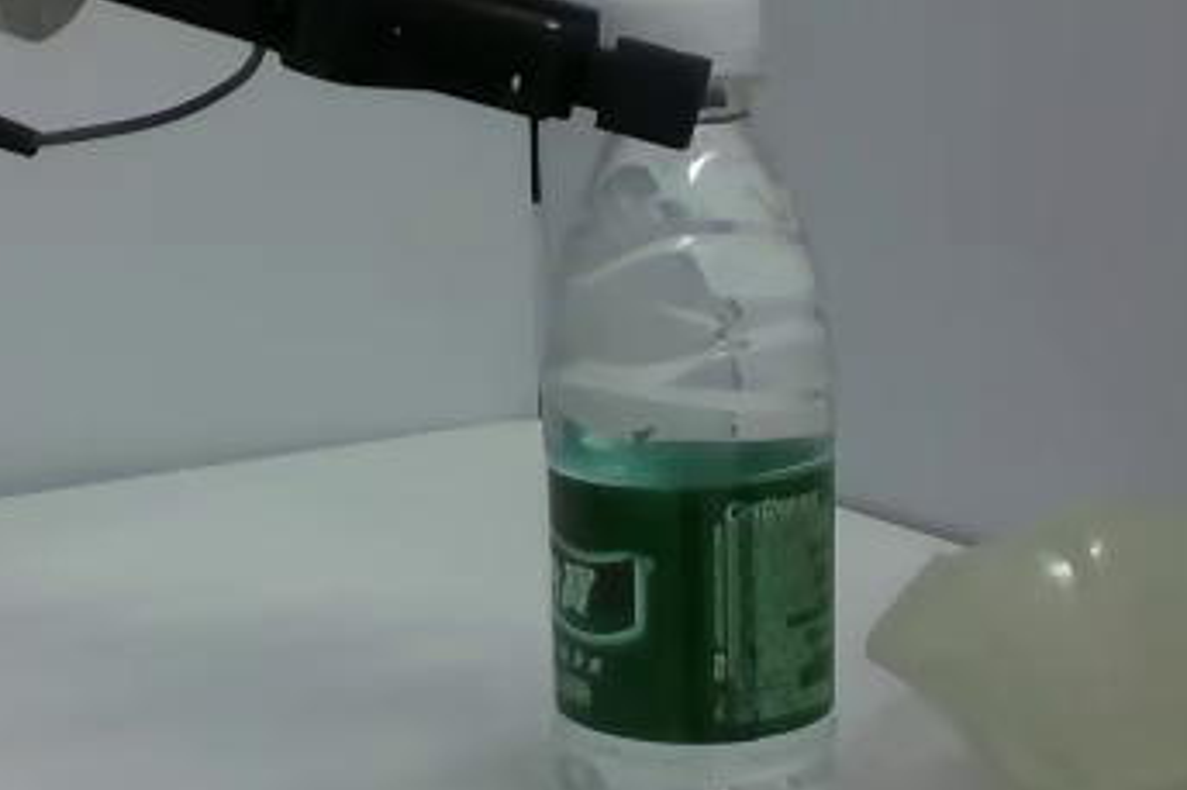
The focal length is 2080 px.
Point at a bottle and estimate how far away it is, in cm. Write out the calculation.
Pixel: (691, 357)
Opposite edges: (551, 463), (830, 456)
Size in the image = √((830 - 551)² + (463 - 456)²) = 279 px
Physical size ≈ 5.7 cm
Depth = focal length × physical size / size in the image = 2080 × 5.7 / 279 = 42.5 cm
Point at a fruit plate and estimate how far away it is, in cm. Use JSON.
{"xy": [1119, 653], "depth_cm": 50.1}
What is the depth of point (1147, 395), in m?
0.64
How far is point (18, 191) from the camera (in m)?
0.84
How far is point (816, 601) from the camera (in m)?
0.43
